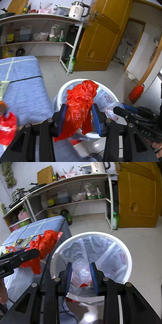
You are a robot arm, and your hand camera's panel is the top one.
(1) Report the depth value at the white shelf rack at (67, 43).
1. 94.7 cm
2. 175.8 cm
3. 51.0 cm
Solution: 1
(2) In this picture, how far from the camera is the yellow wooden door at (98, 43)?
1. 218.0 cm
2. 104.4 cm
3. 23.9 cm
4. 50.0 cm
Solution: 2
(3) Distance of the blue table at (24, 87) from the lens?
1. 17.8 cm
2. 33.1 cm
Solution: 1
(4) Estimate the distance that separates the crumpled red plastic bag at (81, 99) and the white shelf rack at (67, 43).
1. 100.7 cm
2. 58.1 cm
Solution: 1
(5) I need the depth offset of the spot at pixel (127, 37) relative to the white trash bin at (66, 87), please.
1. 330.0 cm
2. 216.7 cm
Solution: 2
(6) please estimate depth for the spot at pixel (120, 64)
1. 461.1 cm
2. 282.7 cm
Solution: 2
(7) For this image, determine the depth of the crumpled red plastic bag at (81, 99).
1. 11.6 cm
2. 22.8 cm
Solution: 1
